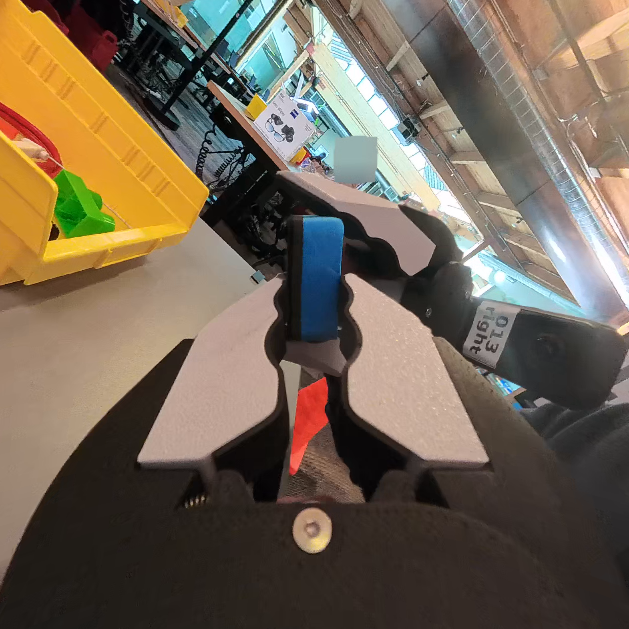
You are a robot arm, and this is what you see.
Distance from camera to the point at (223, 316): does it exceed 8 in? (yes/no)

No

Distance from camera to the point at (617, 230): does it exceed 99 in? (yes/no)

Yes

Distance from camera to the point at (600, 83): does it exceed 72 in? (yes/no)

Yes

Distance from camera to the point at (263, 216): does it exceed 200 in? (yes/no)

No

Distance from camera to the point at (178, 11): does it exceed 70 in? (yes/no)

Yes

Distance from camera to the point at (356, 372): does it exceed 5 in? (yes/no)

No

